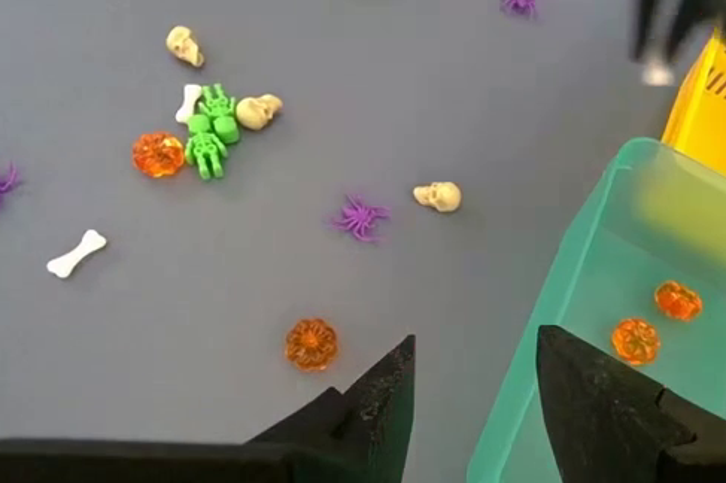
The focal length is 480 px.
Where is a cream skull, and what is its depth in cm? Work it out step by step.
Location: (437, 194)
Endpoints: (415, 196), (461, 196)
Size in pixels = 461 − 415 = 46 px
Physical size ≈ 2.5 cm
Depth = focal length × physical size ÷ size in pixels = 480 × 2.5 ÷ 46 = 26.1 cm
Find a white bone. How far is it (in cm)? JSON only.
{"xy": [93, 243], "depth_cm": 21.9}
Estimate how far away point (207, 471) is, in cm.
3.5
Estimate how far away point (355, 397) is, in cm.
7.2
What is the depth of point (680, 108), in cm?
29.3
